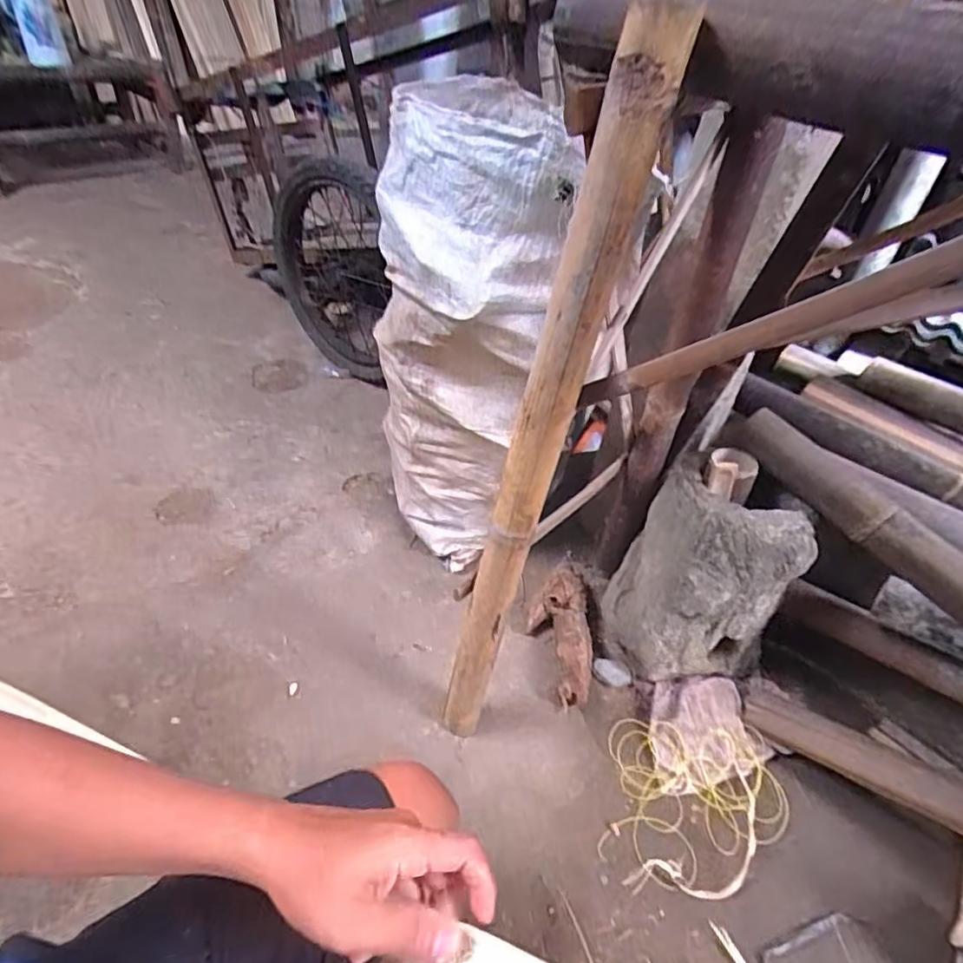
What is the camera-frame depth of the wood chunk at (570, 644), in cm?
103.3
